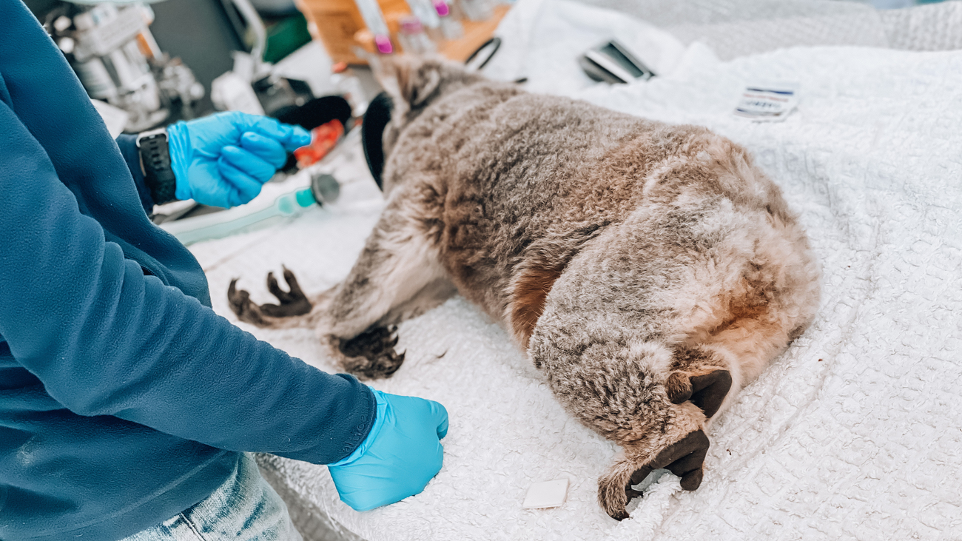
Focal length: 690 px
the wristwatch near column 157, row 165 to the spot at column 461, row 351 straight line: 15 inches
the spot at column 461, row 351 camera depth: 28 inches
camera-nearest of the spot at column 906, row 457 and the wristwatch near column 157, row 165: the spot at column 906, row 457
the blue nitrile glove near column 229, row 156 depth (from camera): 29 inches
